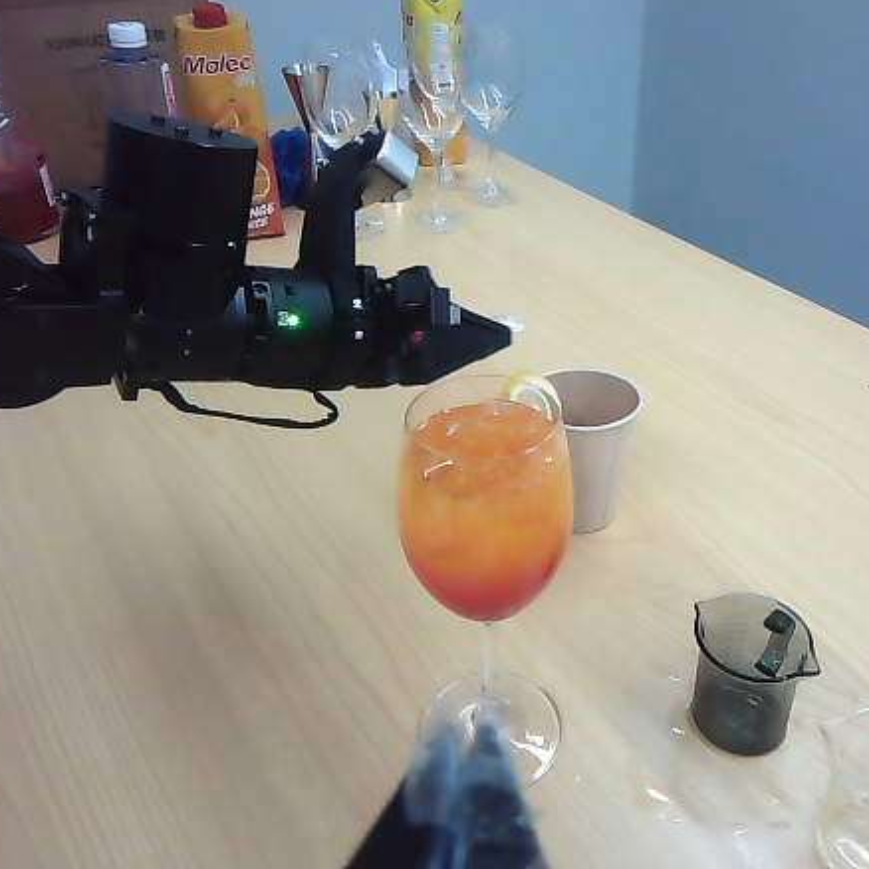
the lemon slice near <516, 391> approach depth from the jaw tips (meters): 0.276
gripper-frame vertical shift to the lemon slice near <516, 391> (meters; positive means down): 0.127
